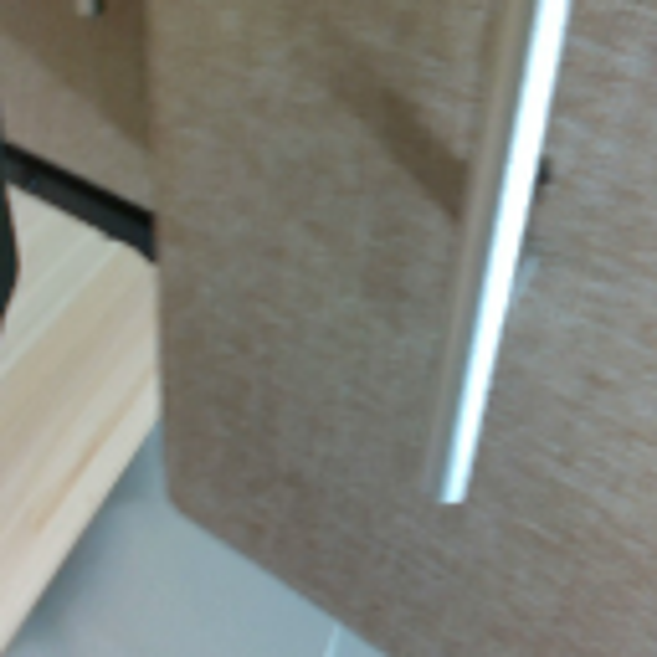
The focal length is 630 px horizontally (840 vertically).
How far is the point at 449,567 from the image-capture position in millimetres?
199

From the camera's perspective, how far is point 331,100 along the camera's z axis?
159mm

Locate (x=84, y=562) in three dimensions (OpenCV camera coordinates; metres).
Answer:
(-0.239, 0.172, 0.624)

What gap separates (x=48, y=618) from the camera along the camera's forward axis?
0.59 m

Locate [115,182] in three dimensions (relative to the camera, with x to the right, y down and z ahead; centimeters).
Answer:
(-11.8, -6.0, 35.2)

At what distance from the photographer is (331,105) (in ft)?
0.52

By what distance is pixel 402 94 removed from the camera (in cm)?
15.1

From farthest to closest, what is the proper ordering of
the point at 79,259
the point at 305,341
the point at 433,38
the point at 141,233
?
the point at 79,259, the point at 141,233, the point at 305,341, the point at 433,38

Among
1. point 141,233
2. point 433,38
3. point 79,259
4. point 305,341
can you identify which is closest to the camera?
point 433,38

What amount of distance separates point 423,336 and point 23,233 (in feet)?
1.26

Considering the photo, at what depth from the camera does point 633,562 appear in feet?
0.55

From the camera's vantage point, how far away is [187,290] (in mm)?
203

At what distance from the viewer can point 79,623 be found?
59.5cm

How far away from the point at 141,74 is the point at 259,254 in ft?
0.56

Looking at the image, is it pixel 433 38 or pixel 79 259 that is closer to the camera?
pixel 433 38

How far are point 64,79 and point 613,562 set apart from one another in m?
0.31

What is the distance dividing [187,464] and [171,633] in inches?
16.67

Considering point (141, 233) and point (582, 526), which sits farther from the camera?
point (141, 233)

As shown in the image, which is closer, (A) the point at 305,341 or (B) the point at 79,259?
(A) the point at 305,341

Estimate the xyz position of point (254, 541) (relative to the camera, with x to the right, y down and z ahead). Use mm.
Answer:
(-28, 60, 238)

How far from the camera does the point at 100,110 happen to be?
33.9 cm

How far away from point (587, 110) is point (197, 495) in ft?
0.56

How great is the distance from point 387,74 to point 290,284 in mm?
56
